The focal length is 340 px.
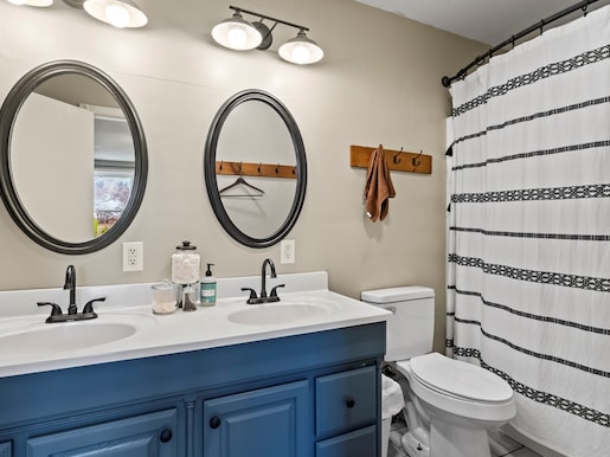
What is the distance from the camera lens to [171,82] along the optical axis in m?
1.59

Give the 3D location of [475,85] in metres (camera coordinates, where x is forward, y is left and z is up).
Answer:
(2.13, -1.06, 0.89)

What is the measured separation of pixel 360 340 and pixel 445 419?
664 millimetres

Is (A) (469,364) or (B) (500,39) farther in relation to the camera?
(B) (500,39)

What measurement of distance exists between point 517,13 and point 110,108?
241 centimetres

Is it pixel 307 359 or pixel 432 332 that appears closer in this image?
pixel 307 359

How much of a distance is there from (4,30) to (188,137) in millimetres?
767

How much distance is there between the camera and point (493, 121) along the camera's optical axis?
6.48ft

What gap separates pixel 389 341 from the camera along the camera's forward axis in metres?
1.99

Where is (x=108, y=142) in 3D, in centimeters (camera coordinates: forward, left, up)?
(149, 85, 37)

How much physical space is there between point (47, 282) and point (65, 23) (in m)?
1.07

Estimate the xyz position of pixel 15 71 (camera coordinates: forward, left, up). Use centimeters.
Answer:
(135, 114, 62)

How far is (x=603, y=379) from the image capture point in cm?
149

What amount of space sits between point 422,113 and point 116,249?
1983mm

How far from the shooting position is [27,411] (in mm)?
937

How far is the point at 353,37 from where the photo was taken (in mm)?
2033

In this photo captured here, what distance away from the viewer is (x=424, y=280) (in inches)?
90.8

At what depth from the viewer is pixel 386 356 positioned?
199cm

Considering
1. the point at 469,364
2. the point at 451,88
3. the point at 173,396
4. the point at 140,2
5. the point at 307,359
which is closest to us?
the point at 173,396

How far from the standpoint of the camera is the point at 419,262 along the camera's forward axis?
2287mm

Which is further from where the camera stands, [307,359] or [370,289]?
[370,289]

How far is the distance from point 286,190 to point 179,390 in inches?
42.6

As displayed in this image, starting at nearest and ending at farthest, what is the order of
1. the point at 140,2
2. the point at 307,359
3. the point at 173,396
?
the point at 173,396
the point at 307,359
the point at 140,2
